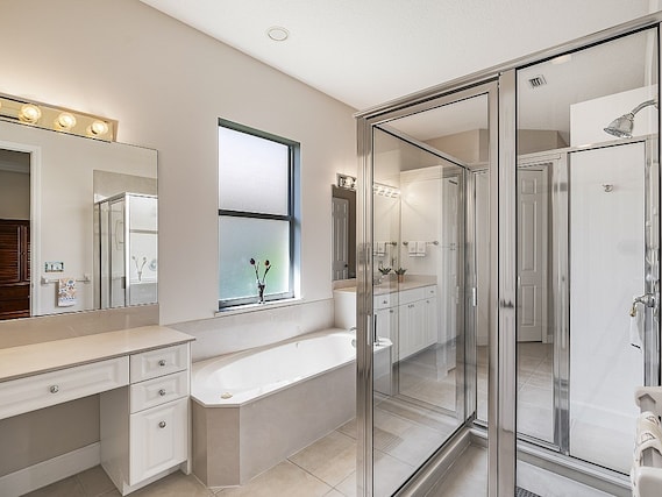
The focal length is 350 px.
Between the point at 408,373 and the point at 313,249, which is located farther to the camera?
the point at 313,249

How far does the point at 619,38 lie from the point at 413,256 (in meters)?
1.27

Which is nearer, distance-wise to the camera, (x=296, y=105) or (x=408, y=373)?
(x=408, y=373)

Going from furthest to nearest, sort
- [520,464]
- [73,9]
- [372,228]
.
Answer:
1. [73,9]
2. [372,228]
3. [520,464]

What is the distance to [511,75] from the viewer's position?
48.1 inches

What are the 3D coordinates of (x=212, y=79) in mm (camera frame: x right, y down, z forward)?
(-950, -1359, 2839)

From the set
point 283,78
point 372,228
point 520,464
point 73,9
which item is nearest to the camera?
point 520,464

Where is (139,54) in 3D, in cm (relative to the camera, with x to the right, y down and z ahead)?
(-131, -134, 244)

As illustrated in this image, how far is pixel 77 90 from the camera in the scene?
7.21 ft

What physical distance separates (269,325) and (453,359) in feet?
5.49

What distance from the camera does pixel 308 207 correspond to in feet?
11.9

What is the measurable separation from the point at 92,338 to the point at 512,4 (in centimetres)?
348

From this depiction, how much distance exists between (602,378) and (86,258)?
120 inches

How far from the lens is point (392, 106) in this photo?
1.66 m

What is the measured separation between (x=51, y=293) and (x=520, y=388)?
250cm

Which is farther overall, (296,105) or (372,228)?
(296,105)

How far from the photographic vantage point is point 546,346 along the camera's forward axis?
1678 mm

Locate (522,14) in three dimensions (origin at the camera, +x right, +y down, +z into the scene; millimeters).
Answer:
(1372, -1669, 2427)

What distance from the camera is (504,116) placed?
1234mm

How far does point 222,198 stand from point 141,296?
1062 millimetres

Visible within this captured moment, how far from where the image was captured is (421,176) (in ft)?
6.75

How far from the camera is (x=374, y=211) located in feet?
6.00

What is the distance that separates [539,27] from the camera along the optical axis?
256 centimetres
